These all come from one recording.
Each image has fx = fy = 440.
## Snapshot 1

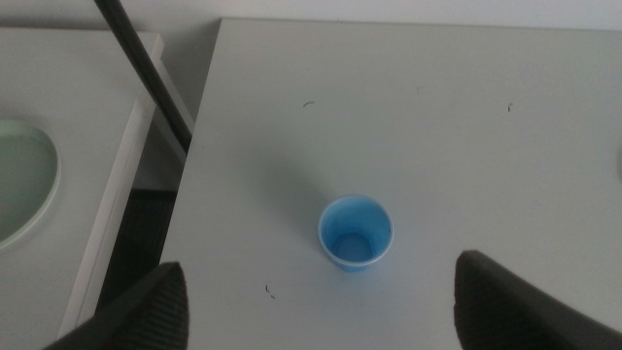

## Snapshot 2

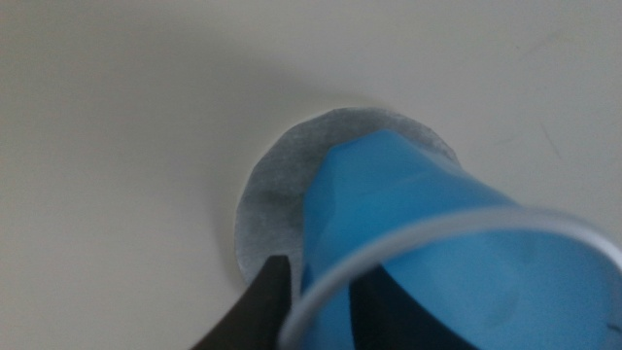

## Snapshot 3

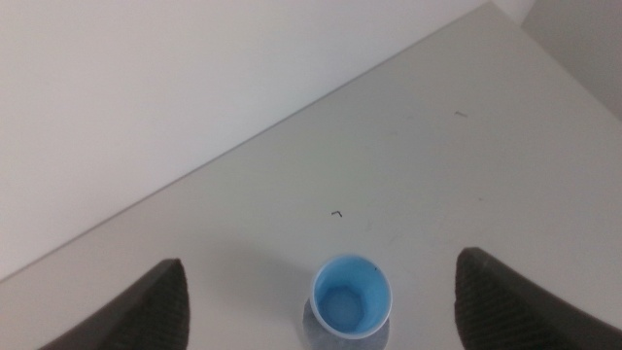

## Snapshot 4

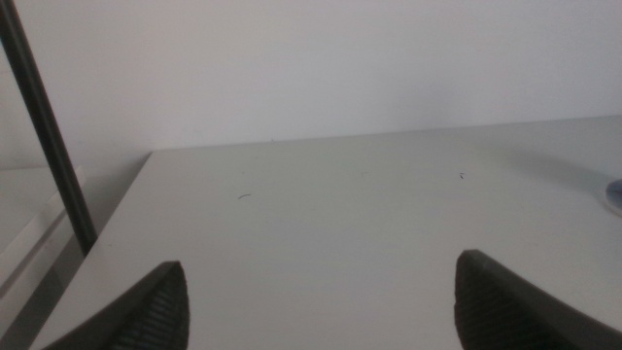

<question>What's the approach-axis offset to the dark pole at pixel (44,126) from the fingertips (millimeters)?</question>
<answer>Approx. 296 mm</answer>
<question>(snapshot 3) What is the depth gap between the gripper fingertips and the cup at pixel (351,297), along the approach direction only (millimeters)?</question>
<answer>Approx. 278 mm</answer>
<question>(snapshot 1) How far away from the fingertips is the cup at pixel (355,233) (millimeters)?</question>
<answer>Approx. 369 mm</answer>
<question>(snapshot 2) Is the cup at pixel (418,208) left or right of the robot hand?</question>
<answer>Right</answer>
